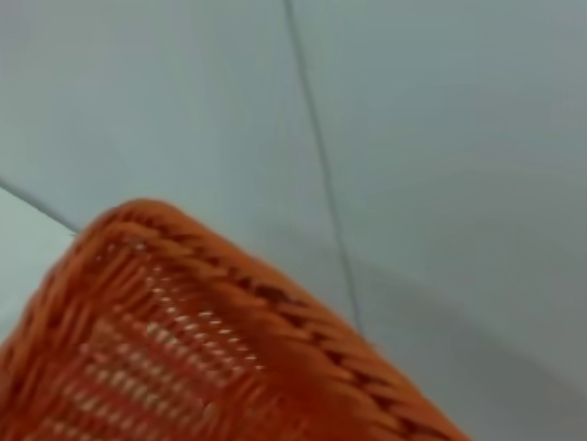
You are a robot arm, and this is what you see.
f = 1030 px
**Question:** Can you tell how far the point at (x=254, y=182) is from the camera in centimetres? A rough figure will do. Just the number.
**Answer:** 51

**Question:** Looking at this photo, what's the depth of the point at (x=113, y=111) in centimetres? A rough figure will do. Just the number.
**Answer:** 59

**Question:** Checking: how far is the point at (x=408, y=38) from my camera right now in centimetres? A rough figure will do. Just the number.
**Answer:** 36

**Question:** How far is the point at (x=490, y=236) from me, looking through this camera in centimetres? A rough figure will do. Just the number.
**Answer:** 38

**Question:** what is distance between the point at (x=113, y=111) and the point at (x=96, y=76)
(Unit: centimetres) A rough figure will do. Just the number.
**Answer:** 2

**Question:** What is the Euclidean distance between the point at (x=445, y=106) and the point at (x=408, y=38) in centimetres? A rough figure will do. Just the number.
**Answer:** 3

